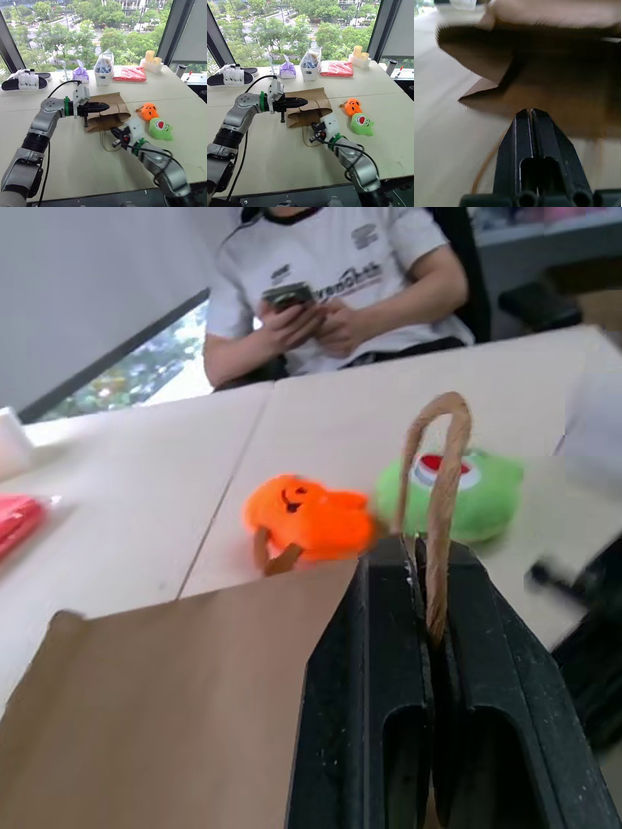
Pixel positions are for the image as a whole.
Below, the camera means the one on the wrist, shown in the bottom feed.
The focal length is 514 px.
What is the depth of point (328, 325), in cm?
90.7
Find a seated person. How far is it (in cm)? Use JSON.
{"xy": [332, 286], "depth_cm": 93.3}
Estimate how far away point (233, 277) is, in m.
1.019
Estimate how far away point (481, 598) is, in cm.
7.0
